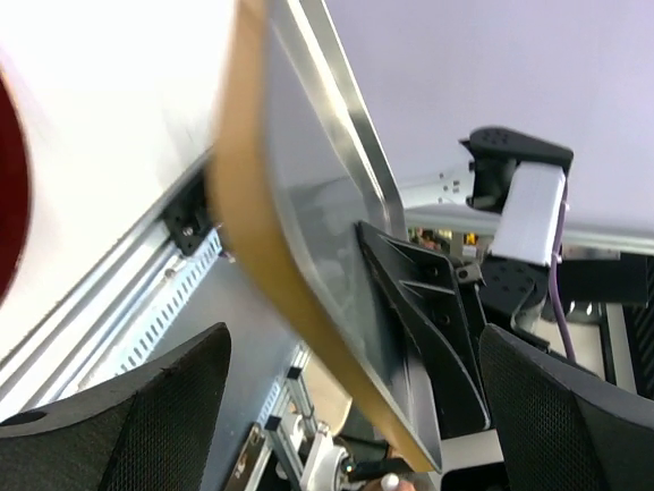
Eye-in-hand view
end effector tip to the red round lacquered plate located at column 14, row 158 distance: 31 cm.
